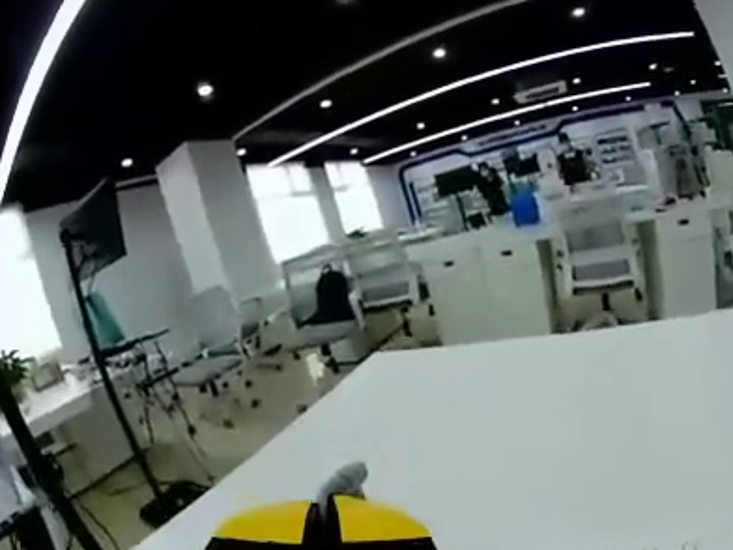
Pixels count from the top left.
Tell me the distance from the camera to the spot at [487, 73]. (in m) Reply in plain English. -> 4.38m, roughly.
What's the range from the camera to the spot at [17, 159] in m? Reply in plain English. -> The spot at [17, 159] sits about 2.66m away.
Tell me how far into the scene the spot at [597, 318] sits, measured from the camera. (in m) Reply in plain English. -> Depth: 2.36m.
how far away is the spot at [94, 496] from the spot at [627, 305]
(in m) Reply in plain English. -> Just about 3.92m.
Along the viewing direction, how far away is the spot at [105, 449] in m? Reply in plain English. -> Close to 2.18m.
Which one's nearer, the spot at [258, 279] or the spot at [627, 305]? Reply in plain English. -> It looks like the spot at [627, 305] is nearer.
what is distance between the spot at [105, 449] and the spot at [597, 318]
(in m) Reply in plain English. -> The distance is about 3.59m.
Give me the depth of the spot at [94, 496]. (in m) Reply in plain English. -> About 1.86m from the camera.
